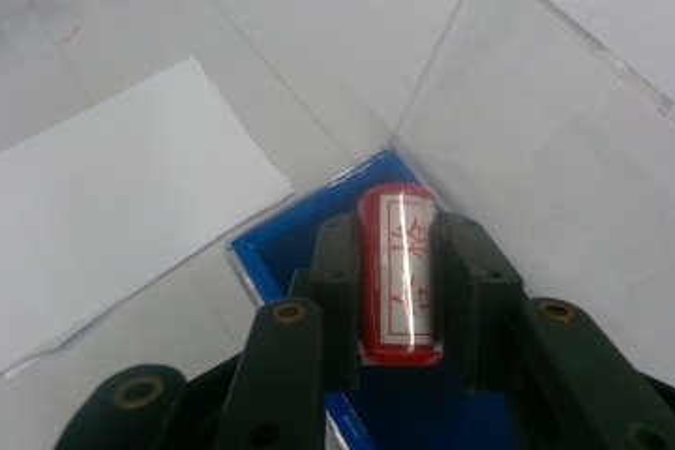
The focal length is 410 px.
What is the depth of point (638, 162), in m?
0.20
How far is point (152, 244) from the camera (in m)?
0.19
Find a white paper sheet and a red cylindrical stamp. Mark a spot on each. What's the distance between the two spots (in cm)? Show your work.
White paper sheet: at (105, 197), depth ≈ 19.6 cm
Red cylindrical stamp: at (396, 210), depth ≈ 9.6 cm
Difference across the image ≈ 13.2 cm
Depth difference = 19.6 - 9.6 = 10.0 cm
Total distance = √(difference across the image² + depth difference²) = √(13.2² + 10.0²) = 16.6 cm
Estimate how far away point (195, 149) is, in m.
0.21
